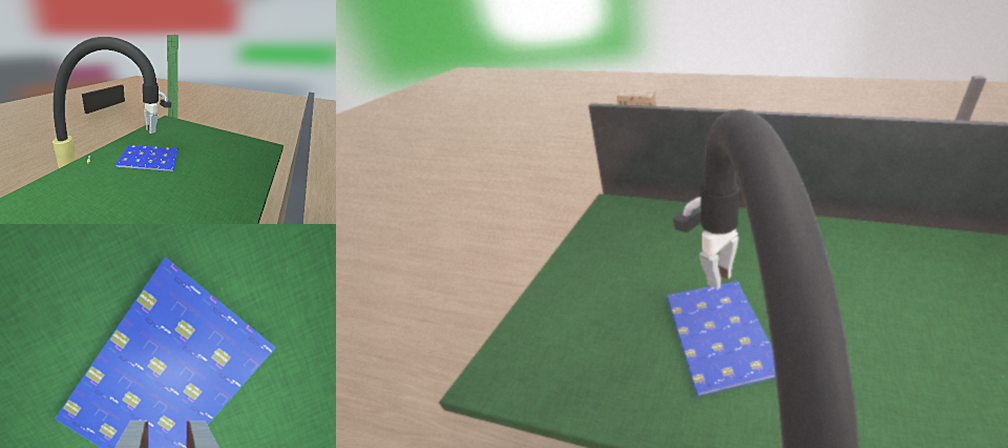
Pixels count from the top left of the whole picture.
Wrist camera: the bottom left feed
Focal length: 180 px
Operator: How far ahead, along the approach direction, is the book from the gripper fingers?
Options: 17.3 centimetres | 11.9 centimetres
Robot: 11.9 centimetres
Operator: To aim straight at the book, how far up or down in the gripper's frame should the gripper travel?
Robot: 1.2 centimetres up.
